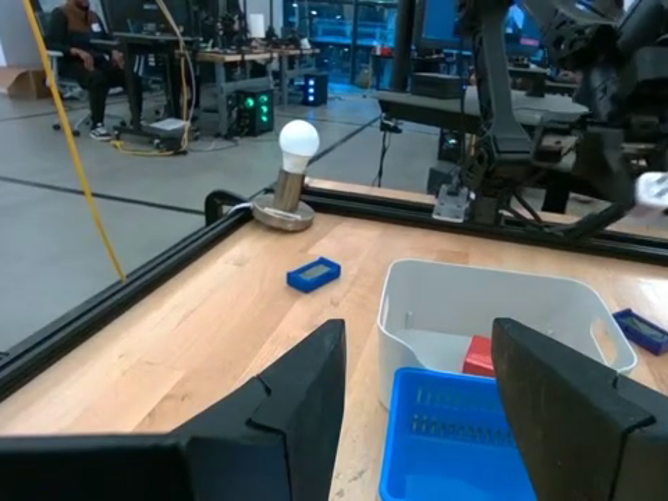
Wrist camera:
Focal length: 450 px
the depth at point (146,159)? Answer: 3.97 metres
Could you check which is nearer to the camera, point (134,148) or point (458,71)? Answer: point (458,71)
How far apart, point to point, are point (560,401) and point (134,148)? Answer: 4.63 metres
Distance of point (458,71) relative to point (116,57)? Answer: 3.72 metres
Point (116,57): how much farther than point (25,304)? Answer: 1.97 metres
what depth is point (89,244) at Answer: 2.51 metres
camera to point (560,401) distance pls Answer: 0.07 metres
